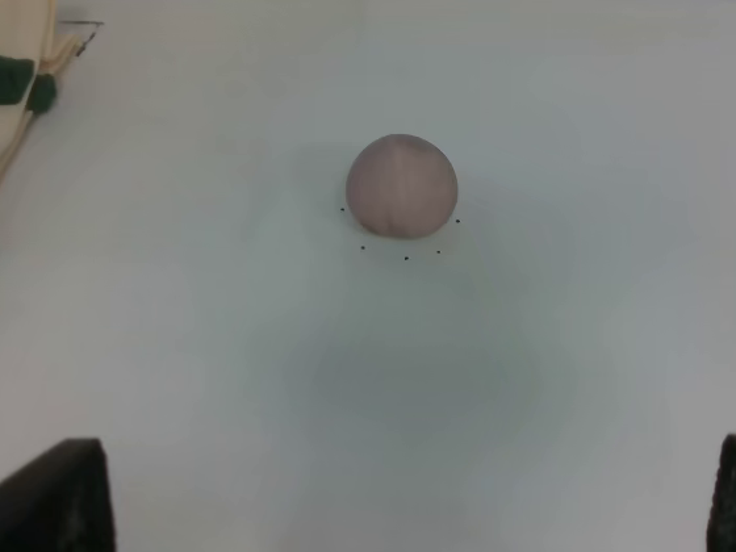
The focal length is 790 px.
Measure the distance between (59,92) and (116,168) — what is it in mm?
113

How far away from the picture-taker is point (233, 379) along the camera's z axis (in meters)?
0.437

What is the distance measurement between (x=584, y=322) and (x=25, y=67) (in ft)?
1.340

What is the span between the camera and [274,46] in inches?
26.37

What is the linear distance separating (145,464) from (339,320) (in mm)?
133

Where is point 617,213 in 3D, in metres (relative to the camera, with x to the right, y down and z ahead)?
(0.162, -0.041, 0.516)

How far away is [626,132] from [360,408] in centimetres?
29.9

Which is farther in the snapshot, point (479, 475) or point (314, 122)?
point (314, 122)

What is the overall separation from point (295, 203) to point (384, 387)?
0.537 ft

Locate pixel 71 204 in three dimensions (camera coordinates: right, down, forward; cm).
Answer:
(-19.9, -4.8, 54.1)

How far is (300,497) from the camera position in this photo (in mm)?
387

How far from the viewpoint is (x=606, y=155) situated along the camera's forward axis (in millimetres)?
555

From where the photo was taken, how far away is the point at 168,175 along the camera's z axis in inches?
22.05

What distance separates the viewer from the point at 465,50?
25.72 inches

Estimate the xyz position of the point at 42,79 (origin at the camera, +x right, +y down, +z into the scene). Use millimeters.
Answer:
(-232, -140, 579)

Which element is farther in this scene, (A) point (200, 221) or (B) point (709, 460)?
(A) point (200, 221)

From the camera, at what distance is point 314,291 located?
48.1 cm

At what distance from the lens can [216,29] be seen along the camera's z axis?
69.2 cm

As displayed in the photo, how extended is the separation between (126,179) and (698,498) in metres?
0.411

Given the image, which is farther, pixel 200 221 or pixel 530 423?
pixel 200 221

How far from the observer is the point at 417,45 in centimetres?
66.2
